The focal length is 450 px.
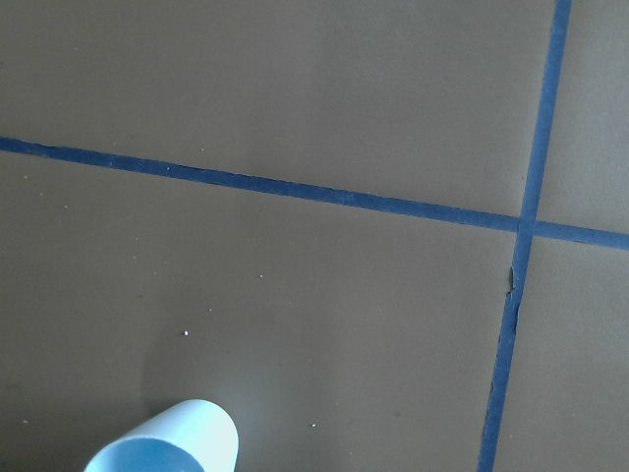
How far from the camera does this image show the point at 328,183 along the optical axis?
1.017ft

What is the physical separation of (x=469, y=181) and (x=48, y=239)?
295 millimetres

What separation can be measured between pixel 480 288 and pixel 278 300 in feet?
0.446

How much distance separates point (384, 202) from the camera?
0.308 metres

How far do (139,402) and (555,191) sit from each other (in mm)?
319

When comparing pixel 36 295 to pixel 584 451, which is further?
pixel 36 295

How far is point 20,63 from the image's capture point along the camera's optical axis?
12.70 inches

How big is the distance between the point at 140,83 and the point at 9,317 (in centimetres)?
19.1

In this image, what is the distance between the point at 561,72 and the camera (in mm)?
300

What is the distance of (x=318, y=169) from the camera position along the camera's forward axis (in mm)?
310

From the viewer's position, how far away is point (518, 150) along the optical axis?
0.992 ft

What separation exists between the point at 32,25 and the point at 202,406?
29.3cm

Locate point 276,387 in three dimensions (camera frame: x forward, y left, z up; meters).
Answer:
(0.313, 0.027, -0.106)

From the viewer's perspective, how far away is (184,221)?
1.037ft

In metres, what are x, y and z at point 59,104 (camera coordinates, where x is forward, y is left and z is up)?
(0.321, 0.181, 0.092)

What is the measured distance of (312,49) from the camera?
310 millimetres

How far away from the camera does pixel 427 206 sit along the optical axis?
12.04 inches

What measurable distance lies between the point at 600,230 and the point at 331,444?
0.755 ft

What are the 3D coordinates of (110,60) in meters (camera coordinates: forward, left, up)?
(0.319, 0.144, 0.122)
